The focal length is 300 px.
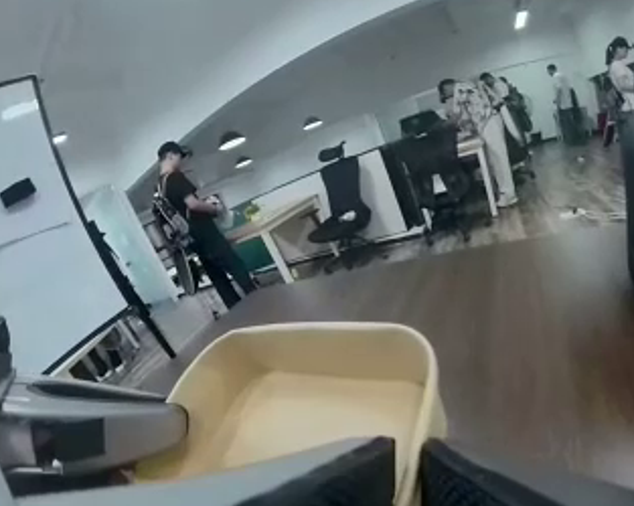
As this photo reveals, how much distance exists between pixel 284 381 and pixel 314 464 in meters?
0.113

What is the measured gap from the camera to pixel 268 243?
8.947ft

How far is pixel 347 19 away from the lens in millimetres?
2516

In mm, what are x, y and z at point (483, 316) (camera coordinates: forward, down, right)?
(289, 68, 176)

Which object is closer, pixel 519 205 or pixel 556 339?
pixel 556 339

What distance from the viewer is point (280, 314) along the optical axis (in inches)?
22.45

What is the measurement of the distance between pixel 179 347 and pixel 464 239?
9.965 ft

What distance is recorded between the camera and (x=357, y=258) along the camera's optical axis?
3207 millimetres

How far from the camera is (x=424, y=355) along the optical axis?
0.124 m

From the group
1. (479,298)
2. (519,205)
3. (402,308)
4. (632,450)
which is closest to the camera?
(632,450)

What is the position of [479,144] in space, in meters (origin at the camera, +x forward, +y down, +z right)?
(2.587, -1.090, 1.482)

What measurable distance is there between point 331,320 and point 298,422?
0.293 metres

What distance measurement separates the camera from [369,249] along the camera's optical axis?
3285mm

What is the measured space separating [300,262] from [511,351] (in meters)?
3.653

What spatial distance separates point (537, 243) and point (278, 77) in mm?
3580

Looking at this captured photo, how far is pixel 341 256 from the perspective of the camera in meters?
3.509

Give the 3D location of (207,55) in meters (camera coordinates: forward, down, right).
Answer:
(3.266, -2.184, -1.313)

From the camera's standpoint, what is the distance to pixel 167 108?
149.45 inches

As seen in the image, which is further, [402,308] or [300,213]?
[300,213]

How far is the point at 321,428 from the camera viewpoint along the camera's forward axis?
152 mm

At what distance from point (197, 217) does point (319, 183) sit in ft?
4.208

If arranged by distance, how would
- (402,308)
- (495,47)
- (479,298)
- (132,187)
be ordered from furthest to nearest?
(132,187), (495,47), (402,308), (479,298)
